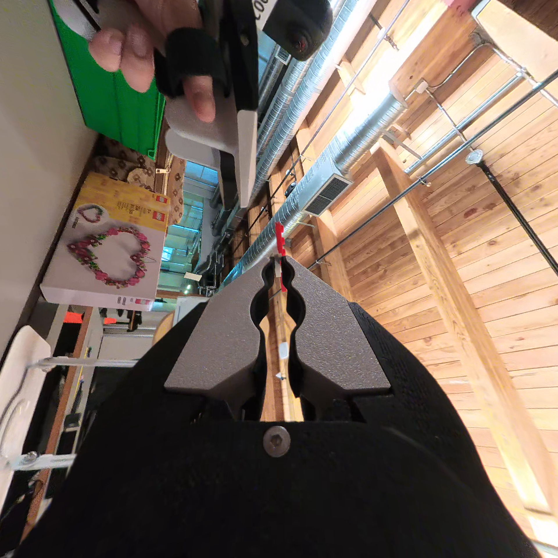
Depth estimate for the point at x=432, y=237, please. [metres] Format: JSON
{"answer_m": 2.29}

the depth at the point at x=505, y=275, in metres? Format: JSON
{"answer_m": 1.92}

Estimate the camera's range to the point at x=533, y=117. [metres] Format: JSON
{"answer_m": 1.92}

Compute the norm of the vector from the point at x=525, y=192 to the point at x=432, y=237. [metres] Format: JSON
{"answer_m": 0.70}

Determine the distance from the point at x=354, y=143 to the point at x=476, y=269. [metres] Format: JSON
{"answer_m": 1.73}

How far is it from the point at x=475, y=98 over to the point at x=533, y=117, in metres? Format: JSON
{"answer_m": 0.64}

